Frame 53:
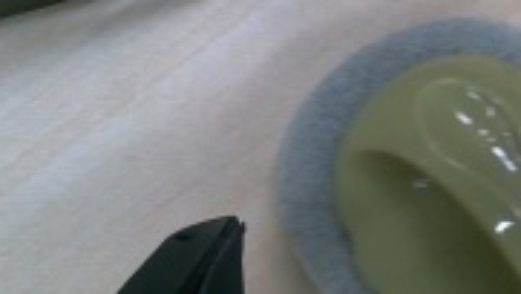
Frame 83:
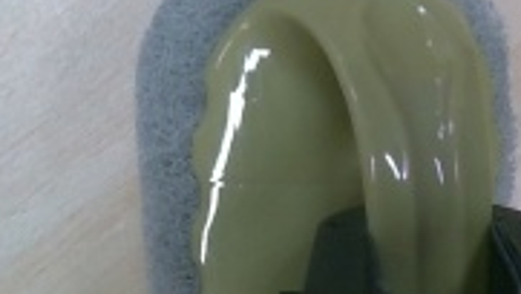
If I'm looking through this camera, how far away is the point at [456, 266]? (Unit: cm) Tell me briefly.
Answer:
Depth: 9.3 cm.
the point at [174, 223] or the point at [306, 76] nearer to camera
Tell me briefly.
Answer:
The point at [306, 76], it seems.
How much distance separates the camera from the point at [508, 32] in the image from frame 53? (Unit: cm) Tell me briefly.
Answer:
Depth: 17.0 cm.
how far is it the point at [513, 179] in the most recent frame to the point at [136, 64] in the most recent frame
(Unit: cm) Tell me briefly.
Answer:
The distance is about 9.6 cm.
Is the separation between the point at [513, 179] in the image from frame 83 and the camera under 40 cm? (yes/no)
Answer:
yes
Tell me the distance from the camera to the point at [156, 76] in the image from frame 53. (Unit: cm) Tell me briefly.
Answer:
16.3 cm or so.
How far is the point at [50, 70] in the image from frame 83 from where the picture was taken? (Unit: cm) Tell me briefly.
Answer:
Maybe 14.4 cm.
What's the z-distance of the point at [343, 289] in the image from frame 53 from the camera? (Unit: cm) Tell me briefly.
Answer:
Estimated at 15.3 cm.
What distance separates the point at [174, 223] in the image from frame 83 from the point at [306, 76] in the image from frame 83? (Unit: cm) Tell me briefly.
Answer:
roughly 5.0 cm
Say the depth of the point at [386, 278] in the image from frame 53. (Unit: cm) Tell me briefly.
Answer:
14.0 cm.
